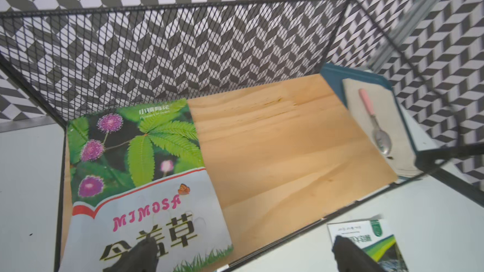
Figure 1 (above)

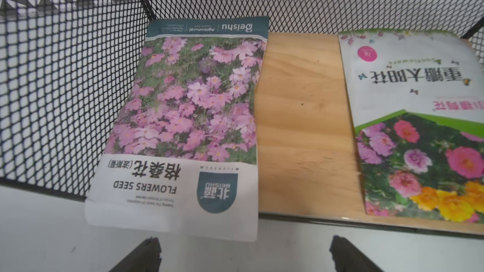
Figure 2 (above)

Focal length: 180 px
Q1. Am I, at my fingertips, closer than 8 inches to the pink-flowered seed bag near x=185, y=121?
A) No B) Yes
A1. B

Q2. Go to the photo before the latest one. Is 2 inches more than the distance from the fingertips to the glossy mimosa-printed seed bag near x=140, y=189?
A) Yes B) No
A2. B

